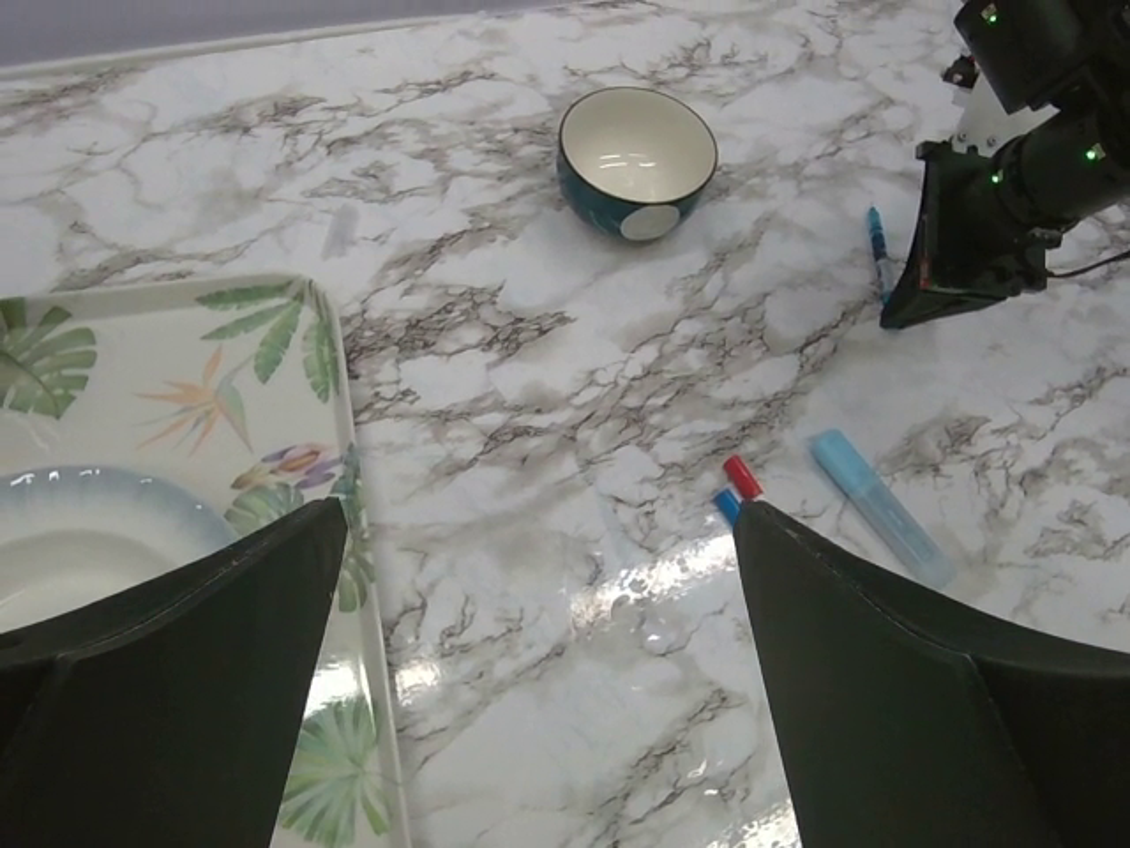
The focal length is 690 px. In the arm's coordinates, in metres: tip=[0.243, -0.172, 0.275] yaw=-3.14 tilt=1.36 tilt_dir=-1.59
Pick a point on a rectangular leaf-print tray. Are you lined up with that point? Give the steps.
Rectangular leaf-print tray: pixel (205, 387)
Where the gripper would land, going straight down: (496, 687)
Offset right in the picture ≈ -0.188 m
Offset up in the picture ≈ 0.169 m
Picture right, in the arm's axes = (cos(yaw), sin(yaw)) = (cos(-3.14), sin(-3.14)) = (-1.000, -0.002)
Picture up, in the arm's axes = (-sin(yaw), cos(yaw)) = (0.002, -1.000)
Move = offset right × picture right + offset up × picture up = -0.188 × (-1.000, -0.002) + 0.169 × (0.002, -1.000) = (0.188, -0.169) m
Target = tip + move = (0.243, -0.172) + (0.188, -0.169) = (0.431, -0.341) m
Length of the move = √(0.188² + (-0.169)²) = 0.253 m
Lined up (within 0.02 m)? 0.253 ≥ 0.02, so no
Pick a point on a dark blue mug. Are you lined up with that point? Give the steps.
Dark blue mug: pixel (638, 154)
Where the gripper would land, going straight down: (496, 687)
Offset right in the picture ≈ 0.086 m
Offset up in the picture ≈ 0.378 m
Picture right, in the arm's axes = (cos(yaw), sin(yaw)) = (cos(-3.14), sin(-3.14)) = (-1.000, -0.002)
Picture up, in the arm's axes = (-sin(yaw), cos(yaw)) = (0.002, -1.000)
Move = offset right × picture right + offset up × picture up = 0.086 × (-1.000, -0.002) + 0.378 × (0.002, -1.000) = (-0.085, -0.378) m
Target = tip + move = (0.243, -0.172) + (-0.085, -0.378) = (0.158, -0.550) m
Length of the move = √((-0.085)² + (-0.378)²) = 0.387 m
Lined up (within 0.02 m)? 0.387 ≥ 0.02, so no
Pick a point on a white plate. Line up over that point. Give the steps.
White plate: pixel (89, 534)
Where the gripper would land, going straight down: (496, 687)
Offset right in the picture ≈ -0.211 m
Offset up in the picture ≈ 0.062 m
Picture right, in the arm's axes = (cos(yaw), sin(yaw)) = (cos(-3.14), sin(-3.14)) = (-1.000, -0.002)
Picture up, in the arm's axes = (-sin(yaw), cos(yaw)) = (0.002, -1.000)
Move = offset right × picture right + offset up × picture up = -0.211 × (-1.000, -0.002) + 0.062 × (0.002, -1.000) = (0.211, -0.062) m
Target = tip + move = (0.243, -0.172) + (0.211, -0.062) = (0.454, -0.234) m
Length of the move = √(0.211² + (-0.062)²) = 0.220 m
Lined up to begin with (within 0.02 m)? 0.220 ≥ 0.02, so no
